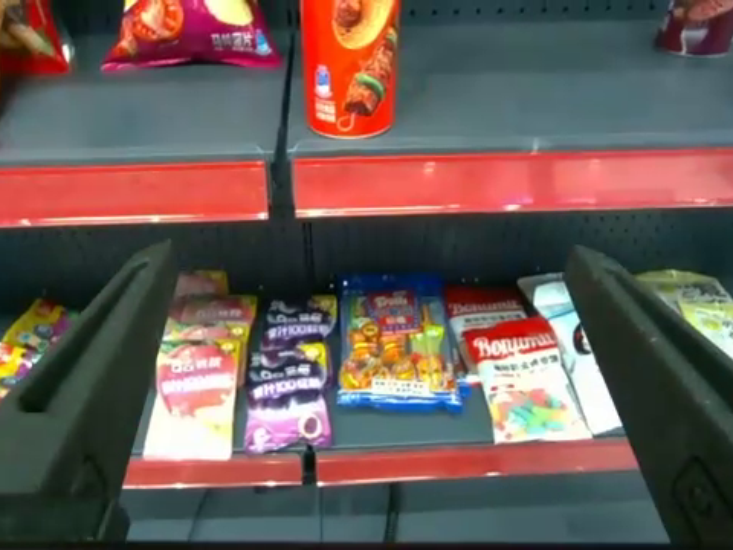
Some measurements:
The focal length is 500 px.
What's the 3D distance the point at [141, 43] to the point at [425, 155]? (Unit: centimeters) Close to 30.2cm.
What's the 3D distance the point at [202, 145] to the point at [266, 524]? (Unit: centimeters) Close to 81.0cm.
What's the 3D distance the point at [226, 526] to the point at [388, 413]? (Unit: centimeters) Close to 49.2cm.
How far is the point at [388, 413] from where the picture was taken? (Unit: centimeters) Looks like 64.2cm.
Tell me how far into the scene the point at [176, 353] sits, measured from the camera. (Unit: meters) About 0.662m from the camera.
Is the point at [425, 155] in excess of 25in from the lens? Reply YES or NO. NO
